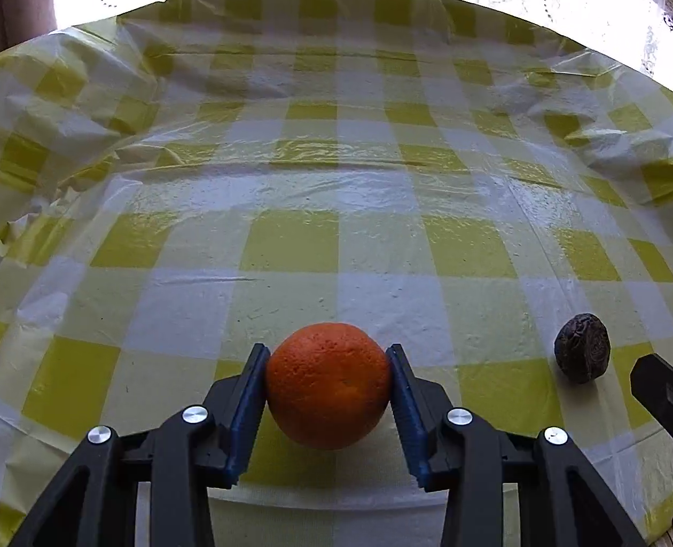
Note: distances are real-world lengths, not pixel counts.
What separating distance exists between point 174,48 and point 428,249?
1.457 feet

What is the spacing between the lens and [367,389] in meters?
0.096

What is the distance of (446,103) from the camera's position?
1.196 feet

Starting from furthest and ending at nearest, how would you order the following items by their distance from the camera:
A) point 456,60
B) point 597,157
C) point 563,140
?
point 456,60 → point 563,140 → point 597,157

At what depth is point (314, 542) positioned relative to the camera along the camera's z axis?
0.094m

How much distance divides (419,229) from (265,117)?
23.1 centimetres

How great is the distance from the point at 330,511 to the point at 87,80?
1.551 ft

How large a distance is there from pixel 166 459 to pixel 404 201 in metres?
0.214

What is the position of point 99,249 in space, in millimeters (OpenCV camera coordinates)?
(-167, -17, 189)

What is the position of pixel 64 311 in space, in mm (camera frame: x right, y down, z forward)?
(-169, 24, 152)

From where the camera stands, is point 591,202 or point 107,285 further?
point 591,202

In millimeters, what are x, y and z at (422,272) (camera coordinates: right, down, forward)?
(50, 0, 186)

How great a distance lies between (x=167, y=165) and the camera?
0.258 metres

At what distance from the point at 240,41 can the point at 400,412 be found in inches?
19.33

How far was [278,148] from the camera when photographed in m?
0.279

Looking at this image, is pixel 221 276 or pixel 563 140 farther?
pixel 563 140

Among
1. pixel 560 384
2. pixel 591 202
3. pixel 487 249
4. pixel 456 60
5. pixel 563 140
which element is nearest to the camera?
pixel 560 384

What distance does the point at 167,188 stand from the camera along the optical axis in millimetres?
236

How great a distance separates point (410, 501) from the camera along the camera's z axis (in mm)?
106

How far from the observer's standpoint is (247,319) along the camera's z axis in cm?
16.1

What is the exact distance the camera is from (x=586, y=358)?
0.125 meters

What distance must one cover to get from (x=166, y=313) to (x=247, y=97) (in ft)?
1.031
